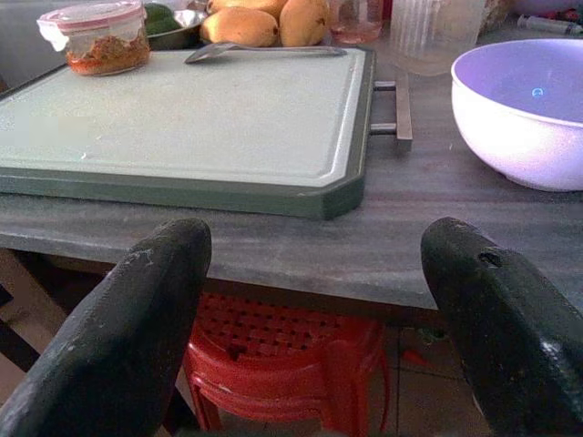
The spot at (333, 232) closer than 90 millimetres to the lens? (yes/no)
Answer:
No
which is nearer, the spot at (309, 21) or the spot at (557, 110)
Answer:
The spot at (557, 110)
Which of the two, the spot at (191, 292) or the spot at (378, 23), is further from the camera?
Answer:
The spot at (378, 23)
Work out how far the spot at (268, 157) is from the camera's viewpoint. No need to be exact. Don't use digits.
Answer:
Two hundred fifty millimetres
